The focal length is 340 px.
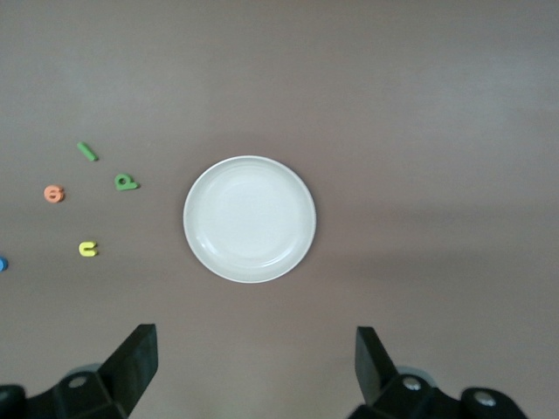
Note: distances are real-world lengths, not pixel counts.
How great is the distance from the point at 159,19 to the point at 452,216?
0.525 metres

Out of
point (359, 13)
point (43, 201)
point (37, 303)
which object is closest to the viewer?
point (359, 13)

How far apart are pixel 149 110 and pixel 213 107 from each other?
9.5 cm

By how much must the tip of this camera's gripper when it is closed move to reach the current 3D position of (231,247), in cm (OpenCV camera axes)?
(-6.9, -0.1, 37.6)

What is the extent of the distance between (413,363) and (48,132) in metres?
0.703

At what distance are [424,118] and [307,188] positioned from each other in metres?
0.203

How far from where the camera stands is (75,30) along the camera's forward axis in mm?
476

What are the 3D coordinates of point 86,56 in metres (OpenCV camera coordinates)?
(-0.283, -0.224, 0.483)

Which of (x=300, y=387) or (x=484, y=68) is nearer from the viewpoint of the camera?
(x=484, y=68)

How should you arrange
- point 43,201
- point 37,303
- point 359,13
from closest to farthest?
point 359,13
point 43,201
point 37,303

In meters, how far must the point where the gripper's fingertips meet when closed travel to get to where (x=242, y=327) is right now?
0.437

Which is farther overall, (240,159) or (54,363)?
(54,363)

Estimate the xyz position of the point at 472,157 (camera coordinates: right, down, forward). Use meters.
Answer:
(0.290, -0.081, 0.512)

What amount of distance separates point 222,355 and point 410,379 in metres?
0.540

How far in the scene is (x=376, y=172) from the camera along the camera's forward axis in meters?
0.517

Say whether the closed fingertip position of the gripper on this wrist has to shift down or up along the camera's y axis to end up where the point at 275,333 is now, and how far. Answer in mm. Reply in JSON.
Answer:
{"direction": "down", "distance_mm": 150}

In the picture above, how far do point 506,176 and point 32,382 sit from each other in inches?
34.45

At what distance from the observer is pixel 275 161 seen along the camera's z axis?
0.490 m

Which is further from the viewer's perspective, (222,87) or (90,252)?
(90,252)

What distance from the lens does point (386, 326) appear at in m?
0.570

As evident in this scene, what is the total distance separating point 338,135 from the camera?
0.506 metres

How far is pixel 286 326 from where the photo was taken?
1.877ft

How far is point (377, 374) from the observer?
0.114 m

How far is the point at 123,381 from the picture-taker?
11.8 cm

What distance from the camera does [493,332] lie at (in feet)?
1.875

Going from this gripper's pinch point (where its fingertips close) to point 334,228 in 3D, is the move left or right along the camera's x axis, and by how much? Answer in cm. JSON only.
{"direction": "right", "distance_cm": 9.5}

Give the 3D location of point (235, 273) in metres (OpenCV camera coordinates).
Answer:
(-0.074, 0.100, 0.538)
